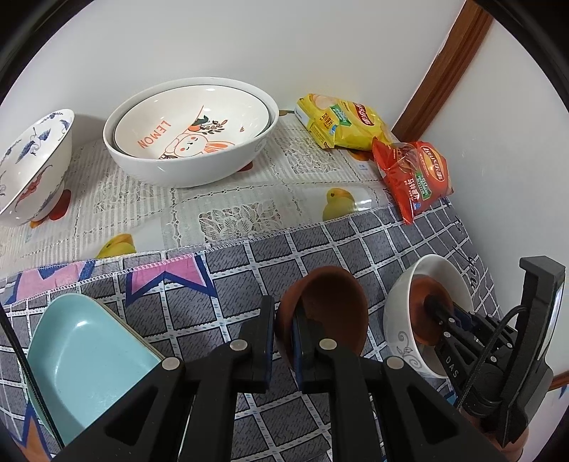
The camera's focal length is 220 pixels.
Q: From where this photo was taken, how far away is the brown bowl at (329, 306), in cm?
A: 14.7 centimeters
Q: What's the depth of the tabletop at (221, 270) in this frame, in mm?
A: 183 millimeters
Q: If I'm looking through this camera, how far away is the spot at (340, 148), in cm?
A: 32.1 centimeters
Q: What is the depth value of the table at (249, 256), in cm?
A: 19.5 centimeters
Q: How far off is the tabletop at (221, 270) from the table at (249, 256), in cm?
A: 2.9 centimeters
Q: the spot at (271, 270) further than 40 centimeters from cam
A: Nope
